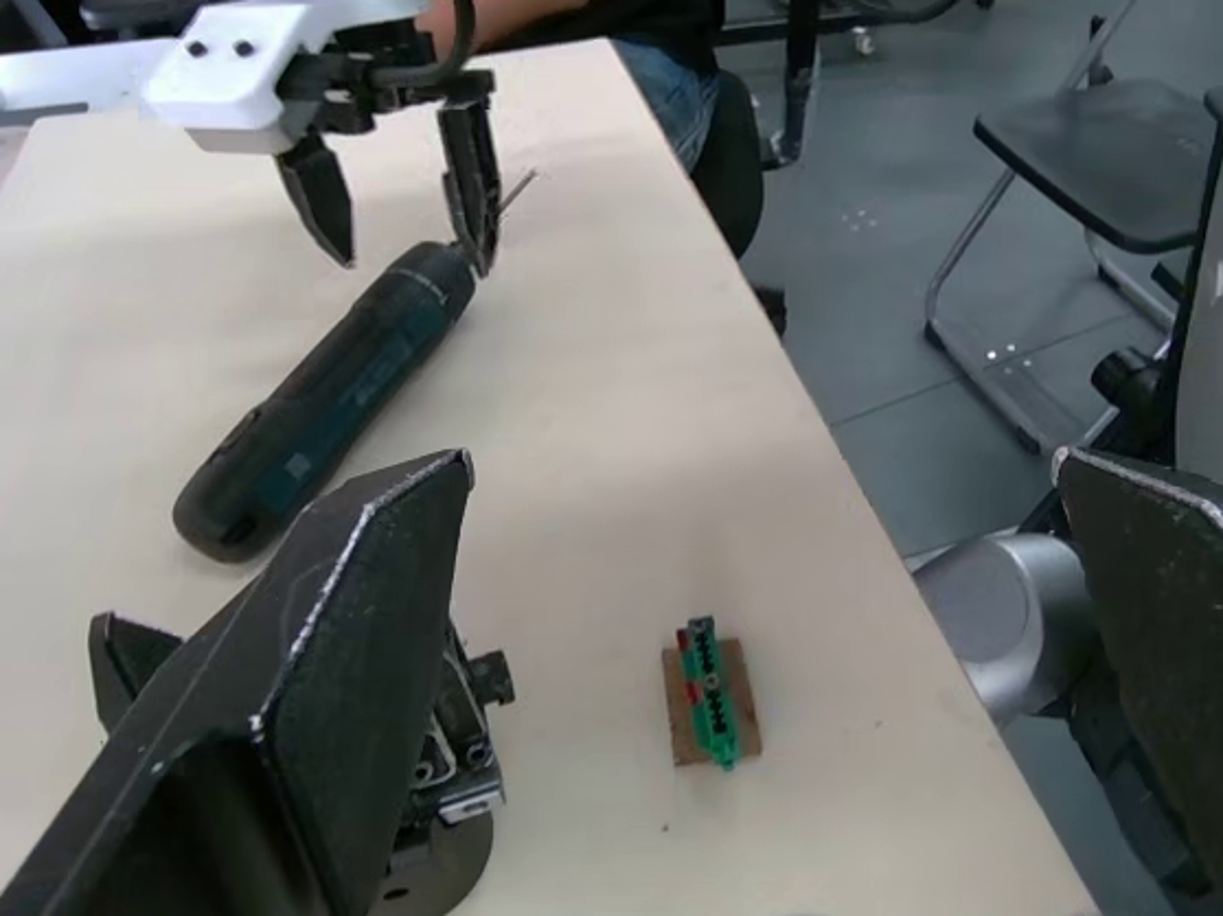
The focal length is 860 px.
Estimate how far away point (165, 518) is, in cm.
33.8
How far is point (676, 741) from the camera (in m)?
0.271
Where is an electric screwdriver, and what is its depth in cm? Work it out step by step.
Location: (292, 441)
Endpoints: (296, 370), (362, 430)
Size in pixels = sqrt((362 - 296)**2 + (430 - 370)**2) = 89 px
True size ~ 3.6 cm
Distance = focal length * true size / size in pixels = 860 * 3.6 / 89 = 34.8 cm
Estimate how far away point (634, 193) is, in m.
0.491
